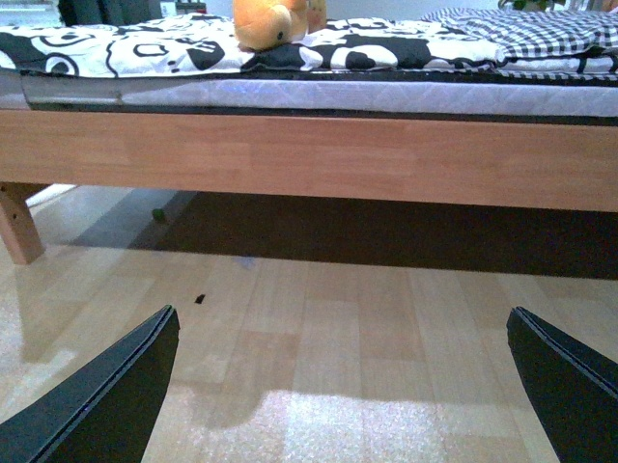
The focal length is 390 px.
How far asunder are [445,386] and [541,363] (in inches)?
27.80

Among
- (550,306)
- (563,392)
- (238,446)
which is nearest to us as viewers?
(563,392)

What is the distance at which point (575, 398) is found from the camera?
0.078 m

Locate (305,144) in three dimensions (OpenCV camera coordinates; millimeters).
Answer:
(-7, -182, 763)

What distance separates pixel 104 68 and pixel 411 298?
84.4 cm

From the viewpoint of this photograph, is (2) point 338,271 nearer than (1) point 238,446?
No

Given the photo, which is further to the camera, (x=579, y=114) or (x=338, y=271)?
(x=338, y=271)

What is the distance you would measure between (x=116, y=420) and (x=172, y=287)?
94.7cm

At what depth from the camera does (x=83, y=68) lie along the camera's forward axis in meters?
0.770

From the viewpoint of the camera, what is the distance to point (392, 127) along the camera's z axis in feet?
2.404

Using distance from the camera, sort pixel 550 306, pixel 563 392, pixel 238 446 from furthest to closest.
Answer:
pixel 550 306
pixel 238 446
pixel 563 392

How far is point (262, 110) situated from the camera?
0.770 metres

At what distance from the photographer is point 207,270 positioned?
1021 millimetres

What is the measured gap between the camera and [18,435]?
60mm

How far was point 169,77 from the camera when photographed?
0.761 meters

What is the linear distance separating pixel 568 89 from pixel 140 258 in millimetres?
1064

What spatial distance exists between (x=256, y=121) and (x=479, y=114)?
1.417 feet

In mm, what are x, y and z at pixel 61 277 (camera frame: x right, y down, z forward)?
(-640, 108, 985)

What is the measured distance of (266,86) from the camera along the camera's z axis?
2.446 ft

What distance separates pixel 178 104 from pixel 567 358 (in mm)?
829

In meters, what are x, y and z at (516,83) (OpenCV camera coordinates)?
(0.389, -0.286, 0.715)

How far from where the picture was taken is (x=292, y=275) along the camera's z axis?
1.012 metres

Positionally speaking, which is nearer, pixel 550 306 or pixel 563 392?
pixel 563 392
